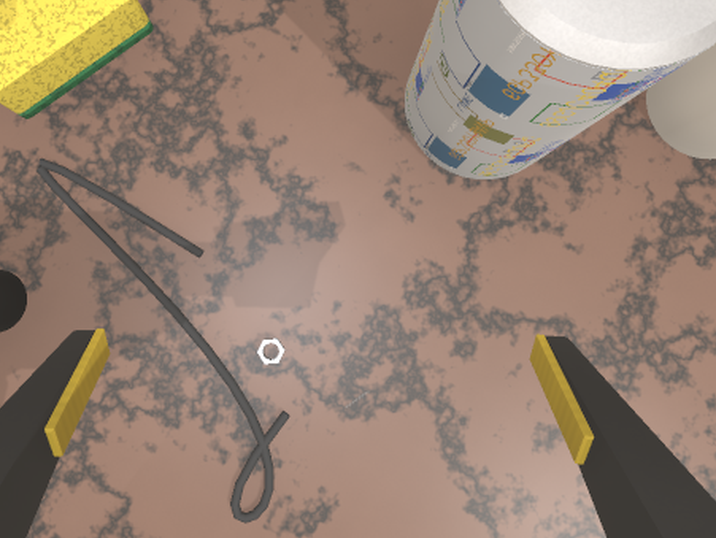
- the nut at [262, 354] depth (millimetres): 230
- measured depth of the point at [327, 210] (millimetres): 241
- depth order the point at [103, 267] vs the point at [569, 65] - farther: point at [103, 267]
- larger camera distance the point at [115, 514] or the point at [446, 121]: point at [115, 514]
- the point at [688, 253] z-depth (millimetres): 250
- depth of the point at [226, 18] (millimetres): 243
